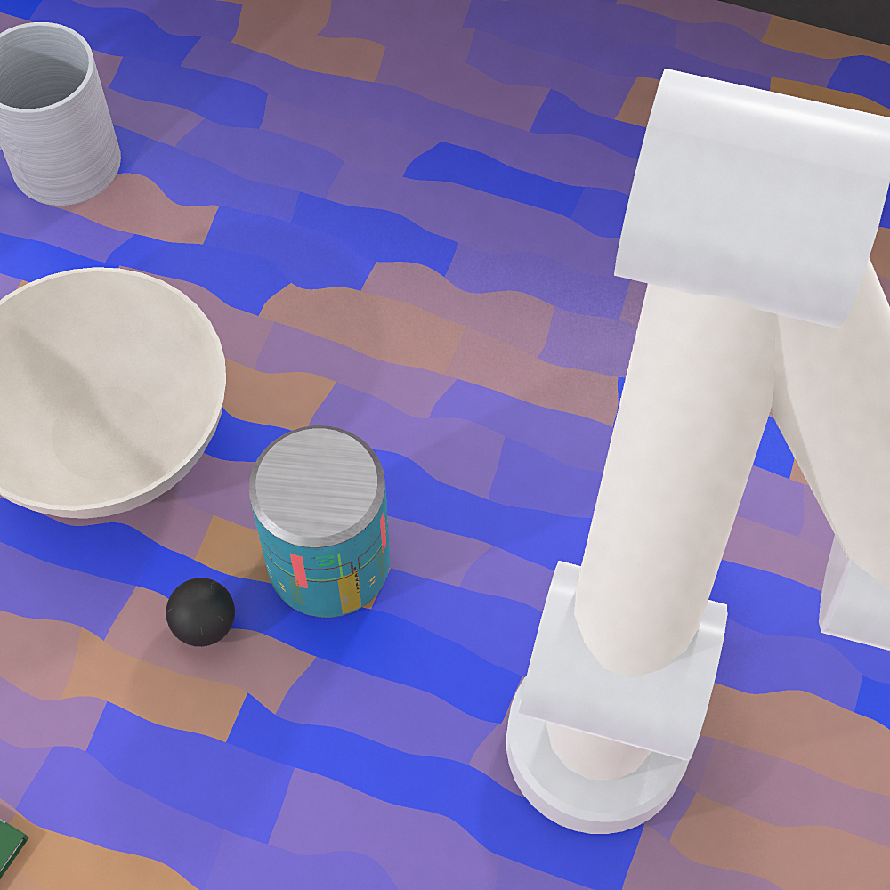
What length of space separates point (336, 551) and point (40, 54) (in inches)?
16.92

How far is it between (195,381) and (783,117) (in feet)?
1.681

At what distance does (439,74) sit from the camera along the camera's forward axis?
43.45 inches

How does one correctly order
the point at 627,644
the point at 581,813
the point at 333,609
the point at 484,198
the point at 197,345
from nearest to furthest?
the point at 627,644
the point at 581,813
the point at 333,609
the point at 197,345
the point at 484,198

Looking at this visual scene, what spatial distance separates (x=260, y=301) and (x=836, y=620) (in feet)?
1.529

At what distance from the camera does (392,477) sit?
95.1 cm

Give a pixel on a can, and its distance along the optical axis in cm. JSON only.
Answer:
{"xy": [322, 520], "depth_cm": 81.6}

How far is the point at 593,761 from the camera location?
2.619 feet

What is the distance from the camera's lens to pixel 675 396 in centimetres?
59.2

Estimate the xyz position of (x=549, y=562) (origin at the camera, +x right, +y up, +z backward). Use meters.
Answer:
(0.063, -0.071, -0.925)

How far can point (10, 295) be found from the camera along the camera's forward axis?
935 millimetres

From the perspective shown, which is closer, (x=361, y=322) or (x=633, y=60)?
(x=361, y=322)

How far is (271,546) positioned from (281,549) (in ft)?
0.039

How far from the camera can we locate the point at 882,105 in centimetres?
109.2

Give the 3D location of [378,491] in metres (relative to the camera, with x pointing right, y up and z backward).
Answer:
(-0.036, -0.025, -0.825)

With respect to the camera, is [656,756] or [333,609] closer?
[656,756]

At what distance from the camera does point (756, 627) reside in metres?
0.906

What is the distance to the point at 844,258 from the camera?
0.522 metres
